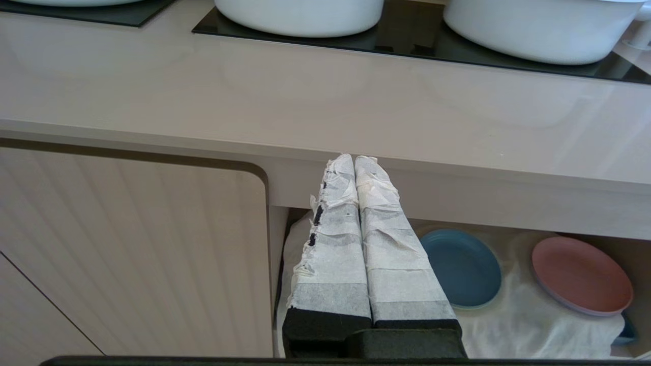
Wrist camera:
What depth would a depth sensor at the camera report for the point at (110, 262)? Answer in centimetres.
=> Somewhere near 48.5 cm.
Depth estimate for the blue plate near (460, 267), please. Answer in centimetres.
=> I'd estimate 77.2 cm.
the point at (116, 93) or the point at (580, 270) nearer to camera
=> Closer: the point at (116, 93)
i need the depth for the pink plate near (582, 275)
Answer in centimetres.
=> That's 76.8 cm.
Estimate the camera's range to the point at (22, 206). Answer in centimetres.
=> The point at (22, 206) sits about 40.9 cm away.
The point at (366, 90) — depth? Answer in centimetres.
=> Roughly 45.0 cm from the viewpoint.
